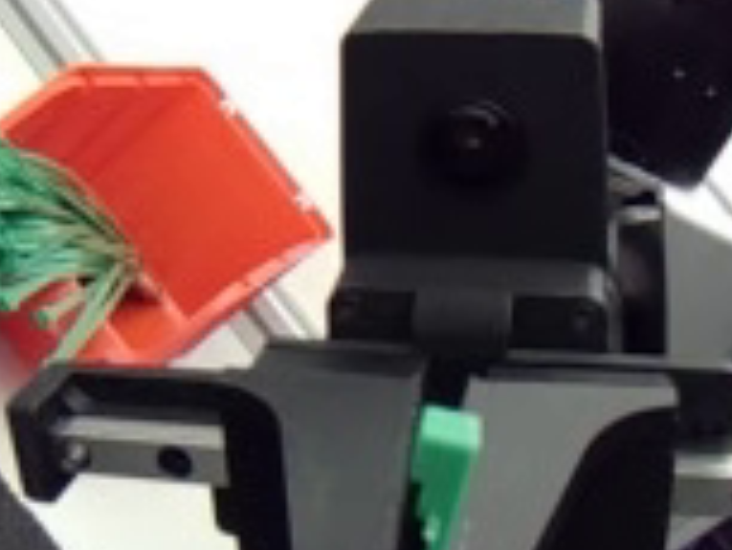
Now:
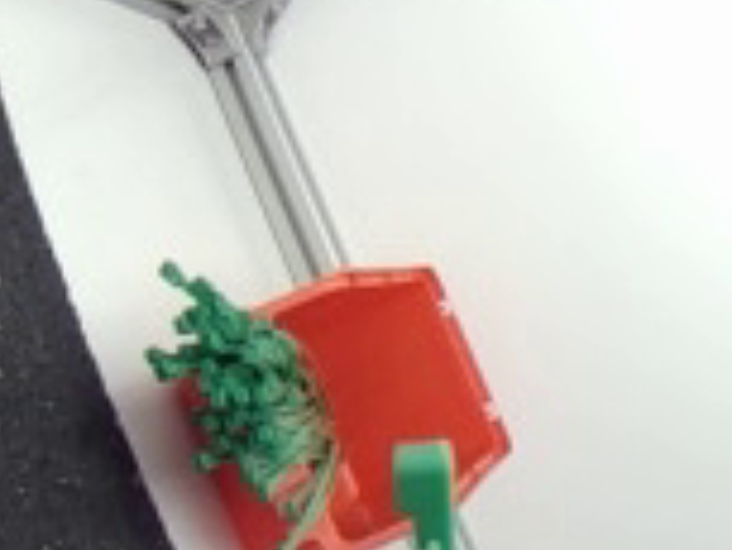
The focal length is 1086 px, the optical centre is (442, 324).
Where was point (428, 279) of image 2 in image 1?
[200, 80]
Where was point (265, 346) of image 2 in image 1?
out of view
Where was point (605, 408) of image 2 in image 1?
hidden
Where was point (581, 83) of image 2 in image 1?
out of view
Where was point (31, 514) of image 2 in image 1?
out of view
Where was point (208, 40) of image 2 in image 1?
out of view
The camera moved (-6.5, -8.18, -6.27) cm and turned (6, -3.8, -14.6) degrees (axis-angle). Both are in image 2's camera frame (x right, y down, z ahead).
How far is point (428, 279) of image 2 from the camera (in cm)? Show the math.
Same point in image 1: (200, 80)
Lens distortion: too large to triangulate
Depth by eye ≈ 76.3 cm
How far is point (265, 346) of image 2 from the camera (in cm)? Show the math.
Same point in image 1: out of view, so can't triangulate
Depth by eye ≈ 51.9 cm
